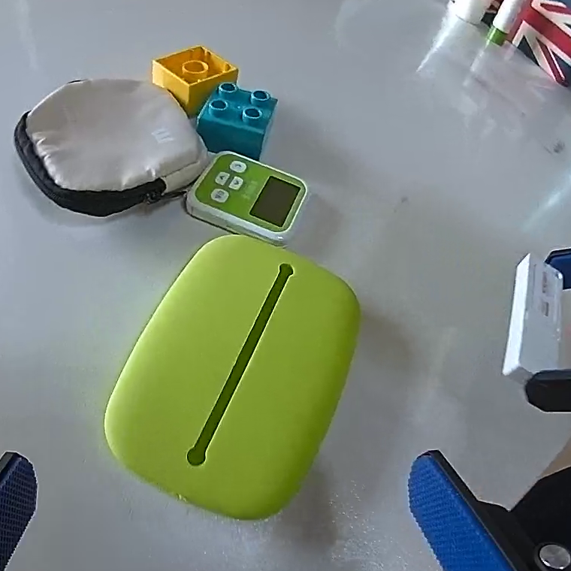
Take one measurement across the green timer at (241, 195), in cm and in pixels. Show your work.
True span ≈ 4.5 cm
Opposite edges: (199, 179), (297, 218)
Span in the image = sqrt((297 - 199)^2 + (218 - 179)^2) = 105 px
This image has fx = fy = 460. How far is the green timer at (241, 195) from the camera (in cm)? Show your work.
Distance = focal length * true span / span in the image = 460 * 4.5 / 105 = 19.7 cm
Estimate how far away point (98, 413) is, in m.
0.152
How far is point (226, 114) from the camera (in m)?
0.194
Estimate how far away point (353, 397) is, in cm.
16.4
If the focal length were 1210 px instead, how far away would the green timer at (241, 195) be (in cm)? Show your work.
Distance = focal length * true span / span in the image = 1210 * 4.5 / 105 = 51.9 cm
